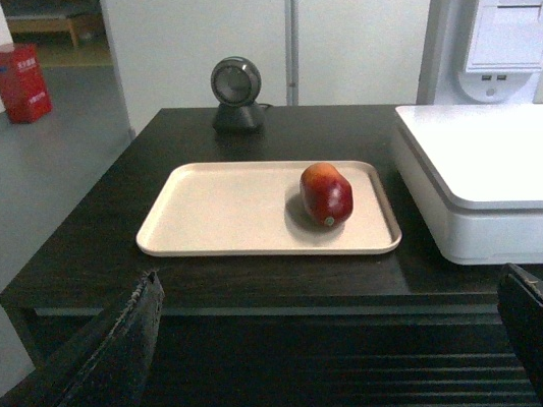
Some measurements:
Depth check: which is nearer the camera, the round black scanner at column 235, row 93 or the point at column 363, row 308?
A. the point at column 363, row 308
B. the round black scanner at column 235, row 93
A
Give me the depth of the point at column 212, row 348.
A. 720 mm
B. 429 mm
B
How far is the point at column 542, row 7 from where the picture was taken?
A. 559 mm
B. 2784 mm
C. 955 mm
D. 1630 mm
A
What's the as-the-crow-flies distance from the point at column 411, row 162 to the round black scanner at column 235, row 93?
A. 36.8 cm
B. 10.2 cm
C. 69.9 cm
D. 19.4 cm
A
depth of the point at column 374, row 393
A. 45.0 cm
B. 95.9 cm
A
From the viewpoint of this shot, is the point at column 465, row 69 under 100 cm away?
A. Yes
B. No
A
